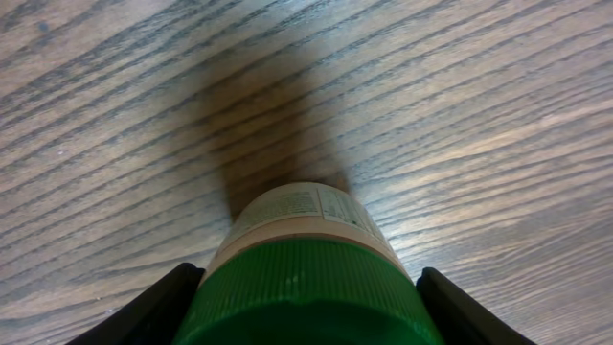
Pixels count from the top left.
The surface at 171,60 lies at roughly 0.120 metres from the camera.
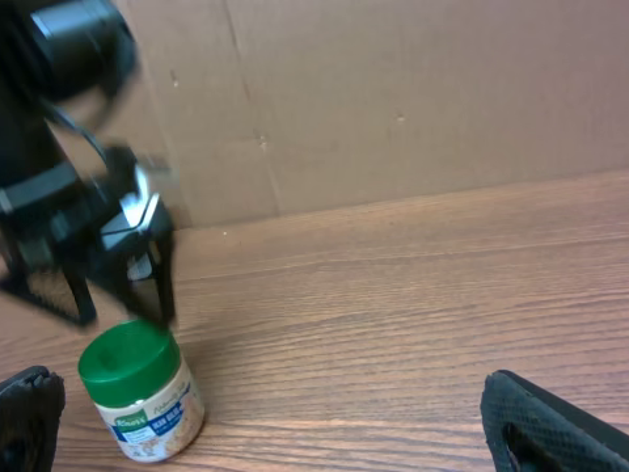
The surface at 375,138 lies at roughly 0.588 metres from the camera.
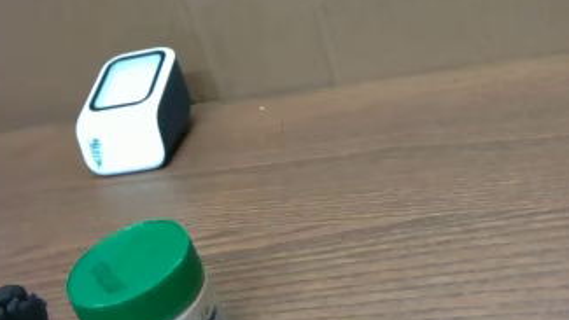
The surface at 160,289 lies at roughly 0.286 metres from the camera.
